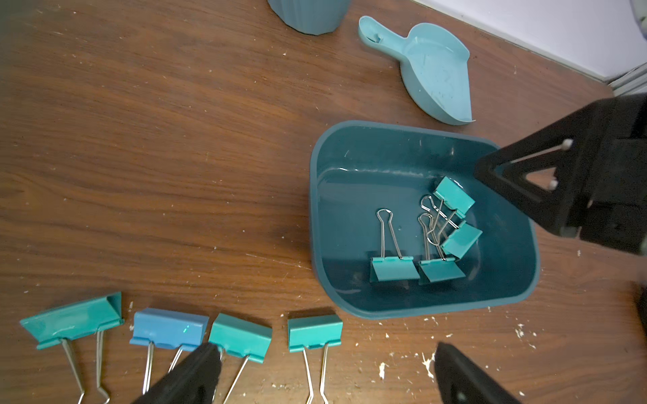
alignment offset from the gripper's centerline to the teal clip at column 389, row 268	7 cm to the right, then 7 cm down
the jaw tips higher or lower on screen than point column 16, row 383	higher
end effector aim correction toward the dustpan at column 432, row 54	17 cm to the right, then 14 cm up
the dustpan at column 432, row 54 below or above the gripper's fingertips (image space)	above
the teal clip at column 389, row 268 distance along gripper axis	13 cm
